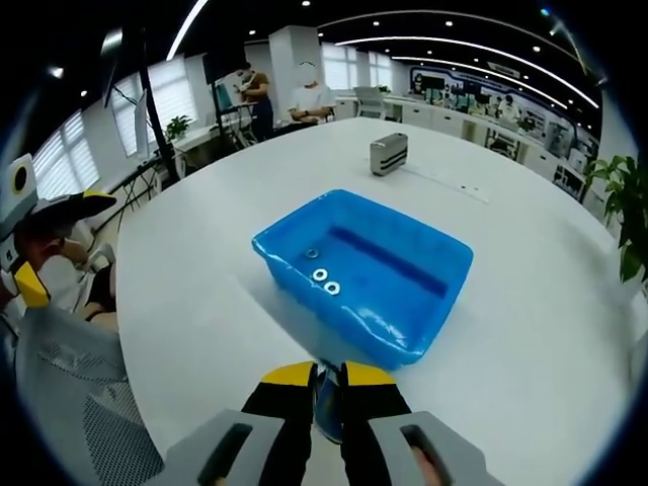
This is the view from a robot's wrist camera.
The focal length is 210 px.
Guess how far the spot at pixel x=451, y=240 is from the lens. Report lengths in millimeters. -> 167mm.
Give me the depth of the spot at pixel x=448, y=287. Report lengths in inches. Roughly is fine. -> 7in.
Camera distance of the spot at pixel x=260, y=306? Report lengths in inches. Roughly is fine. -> 8in.
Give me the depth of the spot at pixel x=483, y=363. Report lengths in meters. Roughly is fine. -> 0.13m.
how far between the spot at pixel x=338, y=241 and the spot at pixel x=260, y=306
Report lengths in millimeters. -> 115mm.
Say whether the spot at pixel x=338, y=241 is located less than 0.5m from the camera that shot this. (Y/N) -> Y.
